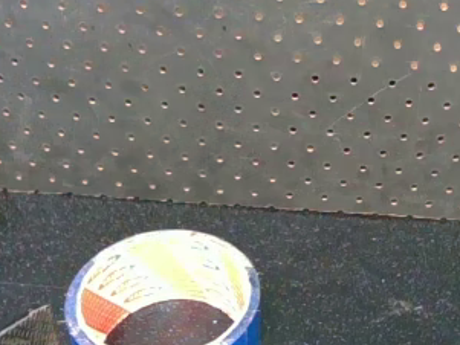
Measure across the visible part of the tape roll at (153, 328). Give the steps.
True size ≈ 8.6 cm
Opposite edges: (68, 328), (259, 328)
Apparent size = 259 − 68 = 191 px
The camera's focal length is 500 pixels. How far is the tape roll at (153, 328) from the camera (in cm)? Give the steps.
Depth = focal length × true size / apparent size = 500 × 8.6 / 191 = 22.5 cm
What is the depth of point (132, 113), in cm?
35.5
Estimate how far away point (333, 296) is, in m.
0.31
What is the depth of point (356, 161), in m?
0.36
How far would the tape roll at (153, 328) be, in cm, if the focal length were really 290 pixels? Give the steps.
Depth = focal length × true size / apparent size = 290 × 8.6 / 191 = 13.1 cm
